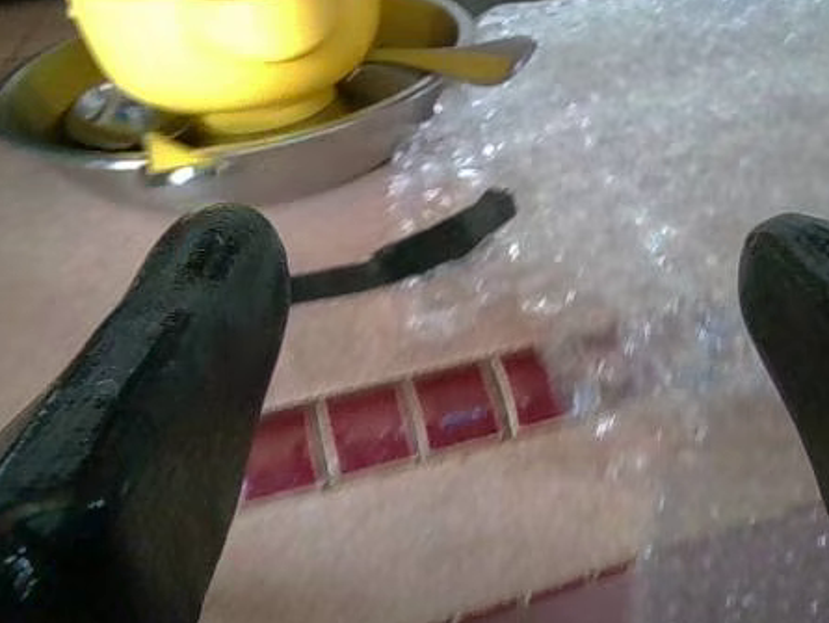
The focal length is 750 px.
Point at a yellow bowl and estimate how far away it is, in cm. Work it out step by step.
Pixel: (276, 51)
Endpoints: (77, 25), (376, 25)
Apparent span = 376 − 77 = 299 px
Physical span ≈ 10.1 cm
Distance from the camera = focal length × physical span / apparent span = 750 × 10.1 / 299 = 25.3 cm
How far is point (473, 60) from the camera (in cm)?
21.9
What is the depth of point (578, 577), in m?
0.19
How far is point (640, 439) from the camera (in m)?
0.17
